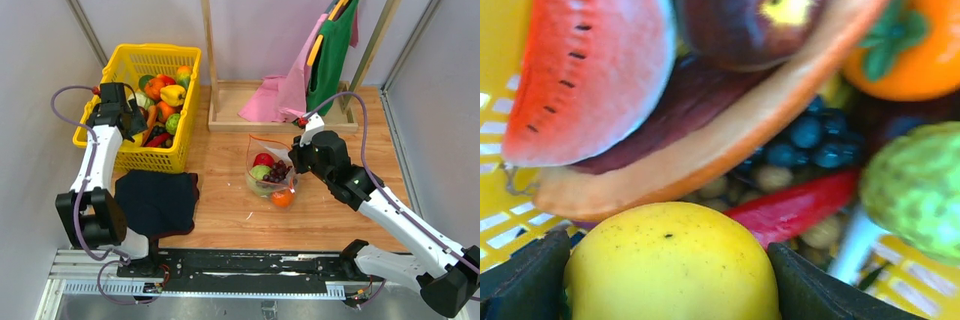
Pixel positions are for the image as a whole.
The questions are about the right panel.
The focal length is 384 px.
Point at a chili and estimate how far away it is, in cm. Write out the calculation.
Location: (793, 209)
Opposite edges: (789, 188), (805, 231)
Apparent size = √((805 - 789)² + (231 - 188)²) = 46 px
True size ≈ 2.8 cm
Depth = focal length · true size / apparent size = 384 · 2.8 / 46 = 23.4 cm
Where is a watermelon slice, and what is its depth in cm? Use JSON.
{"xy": [593, 53], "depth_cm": 19.5}
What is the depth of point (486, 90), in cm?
18.5
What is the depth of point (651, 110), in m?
0.239
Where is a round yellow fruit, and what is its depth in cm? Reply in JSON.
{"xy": [668, 312], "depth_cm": 9.9}
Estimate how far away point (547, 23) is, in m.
0.180
